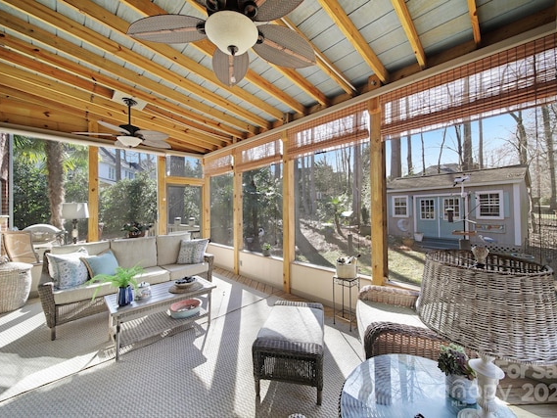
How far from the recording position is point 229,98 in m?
3.49

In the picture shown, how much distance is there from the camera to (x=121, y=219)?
197 inches

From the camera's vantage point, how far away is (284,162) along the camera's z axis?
3.99 meters

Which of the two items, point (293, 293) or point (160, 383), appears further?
point (293, 293)

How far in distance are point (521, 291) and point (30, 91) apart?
539 cm

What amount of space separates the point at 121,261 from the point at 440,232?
13.8 ft

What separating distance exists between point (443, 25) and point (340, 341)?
3061 mm

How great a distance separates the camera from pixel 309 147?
3.58m

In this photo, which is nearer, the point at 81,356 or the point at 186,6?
the point at 186,6

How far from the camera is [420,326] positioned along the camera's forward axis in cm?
180

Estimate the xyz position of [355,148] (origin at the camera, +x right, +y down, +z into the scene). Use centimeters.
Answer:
(104, -81, 321)

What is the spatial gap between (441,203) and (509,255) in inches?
56.8

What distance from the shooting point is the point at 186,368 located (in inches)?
83.2

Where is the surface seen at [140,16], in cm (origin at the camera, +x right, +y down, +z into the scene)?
(-115, -162, 205)

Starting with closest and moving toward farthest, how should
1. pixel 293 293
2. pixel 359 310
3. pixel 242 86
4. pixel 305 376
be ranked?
pixel 305 376
pixel 359 310
pixel 242 86
pixel 293 293

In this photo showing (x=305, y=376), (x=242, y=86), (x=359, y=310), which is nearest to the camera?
(x=305, y=376)

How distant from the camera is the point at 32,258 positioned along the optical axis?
12.6 ft

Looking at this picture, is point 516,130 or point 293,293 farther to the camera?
point 293,293

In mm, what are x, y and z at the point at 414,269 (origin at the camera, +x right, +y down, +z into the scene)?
(1508, 671, 2636)

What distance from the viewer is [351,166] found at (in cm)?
327

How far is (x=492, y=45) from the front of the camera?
2.00 m

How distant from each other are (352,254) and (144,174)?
4668 millimetres

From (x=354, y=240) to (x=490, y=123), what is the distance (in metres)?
1.86
